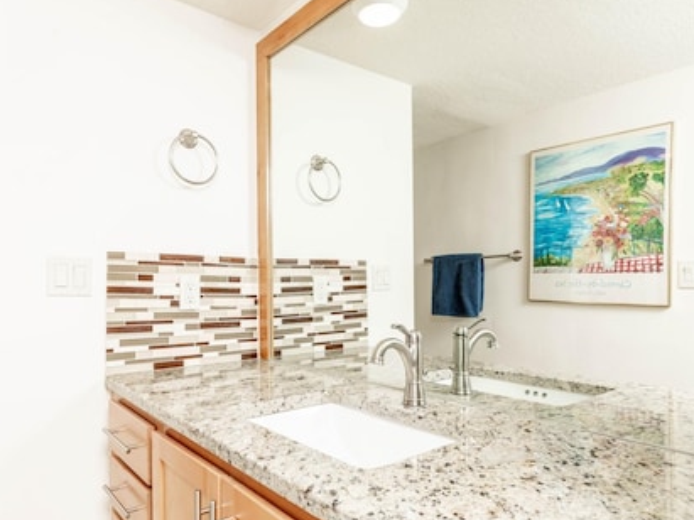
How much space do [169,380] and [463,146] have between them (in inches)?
40.2

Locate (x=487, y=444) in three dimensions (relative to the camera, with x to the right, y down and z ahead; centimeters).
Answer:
(24, 32, 83)

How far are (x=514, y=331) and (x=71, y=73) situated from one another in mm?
1451

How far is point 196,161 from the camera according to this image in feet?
5.62

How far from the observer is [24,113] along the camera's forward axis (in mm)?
1368

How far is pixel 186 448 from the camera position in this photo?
990 millimetres

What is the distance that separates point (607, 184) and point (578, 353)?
0.32 metres

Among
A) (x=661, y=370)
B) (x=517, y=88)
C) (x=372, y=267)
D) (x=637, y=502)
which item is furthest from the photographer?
(x=372, y=267)

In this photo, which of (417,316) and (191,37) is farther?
(191,37)

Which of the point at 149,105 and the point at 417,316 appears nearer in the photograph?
the point at 417,316

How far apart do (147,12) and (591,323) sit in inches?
63.8

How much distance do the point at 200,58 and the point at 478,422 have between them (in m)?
1.52

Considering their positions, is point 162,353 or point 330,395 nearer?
point 330,395

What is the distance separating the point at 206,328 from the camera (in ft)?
5.48

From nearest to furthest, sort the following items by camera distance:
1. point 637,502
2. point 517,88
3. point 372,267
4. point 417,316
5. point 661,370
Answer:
point 637,502 < point 661,370 < point 517,88 < point 417,316 < point 372,267

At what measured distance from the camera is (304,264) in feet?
5.66

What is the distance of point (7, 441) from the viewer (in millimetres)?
1274

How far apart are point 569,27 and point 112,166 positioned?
4.24 ft

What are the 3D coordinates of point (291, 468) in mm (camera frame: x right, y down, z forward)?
(-85, 316, 705)

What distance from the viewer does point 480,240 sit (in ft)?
3.60

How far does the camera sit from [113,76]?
1543mm

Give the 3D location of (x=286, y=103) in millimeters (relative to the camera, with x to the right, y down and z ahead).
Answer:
(-225, -557, 1780)

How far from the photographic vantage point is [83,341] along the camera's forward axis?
1.41m
